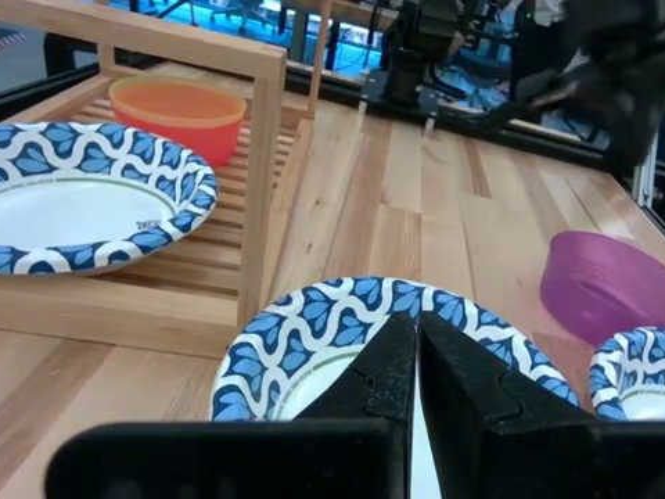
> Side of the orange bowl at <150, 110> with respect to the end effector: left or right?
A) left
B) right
A) left
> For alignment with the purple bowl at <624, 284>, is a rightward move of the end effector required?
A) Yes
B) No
A) Yes
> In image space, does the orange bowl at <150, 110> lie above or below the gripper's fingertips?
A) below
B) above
B) above
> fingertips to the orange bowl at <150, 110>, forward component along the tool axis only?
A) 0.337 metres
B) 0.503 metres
A) 0.337 metres
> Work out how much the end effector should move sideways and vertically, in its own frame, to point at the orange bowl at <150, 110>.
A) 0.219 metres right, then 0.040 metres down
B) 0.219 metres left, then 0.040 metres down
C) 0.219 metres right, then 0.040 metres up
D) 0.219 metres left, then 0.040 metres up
D) 0.219 metres left, then 0.040 metres up
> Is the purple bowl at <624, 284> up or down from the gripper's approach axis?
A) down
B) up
A) down
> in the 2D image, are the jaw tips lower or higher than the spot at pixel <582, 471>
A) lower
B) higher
B) higher
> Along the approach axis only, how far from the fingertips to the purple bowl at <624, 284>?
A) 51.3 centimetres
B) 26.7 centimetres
B) 26.7 centimetres
